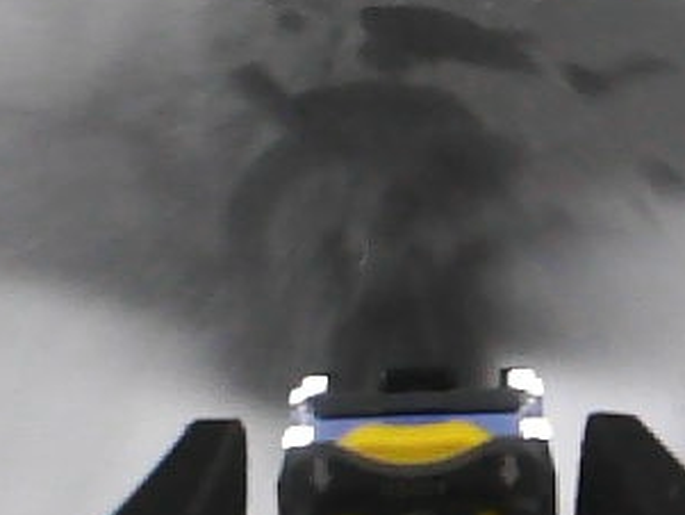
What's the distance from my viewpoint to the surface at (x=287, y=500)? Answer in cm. ~11.7 cm
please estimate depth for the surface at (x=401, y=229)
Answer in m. ~0.170 m
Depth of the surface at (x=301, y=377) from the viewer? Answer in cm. ~17.3 cm
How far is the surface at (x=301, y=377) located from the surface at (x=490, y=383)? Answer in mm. ~29 mm
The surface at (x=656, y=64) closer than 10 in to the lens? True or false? true
